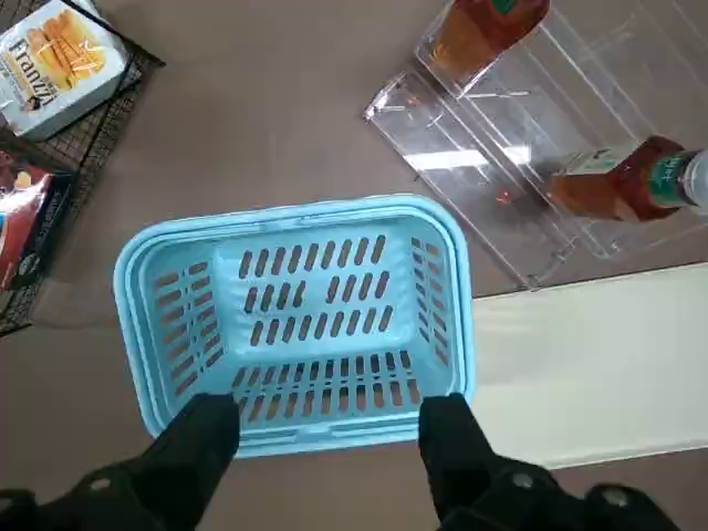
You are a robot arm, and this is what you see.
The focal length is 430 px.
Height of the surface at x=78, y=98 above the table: 49mm
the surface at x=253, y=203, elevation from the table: 0mm
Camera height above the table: 555mm
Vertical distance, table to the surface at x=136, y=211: 0mm
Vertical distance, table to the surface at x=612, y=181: 189mm
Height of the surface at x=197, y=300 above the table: 60mm
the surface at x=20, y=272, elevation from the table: 54mm
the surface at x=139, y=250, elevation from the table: 179mm
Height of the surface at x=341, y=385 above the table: 96mm
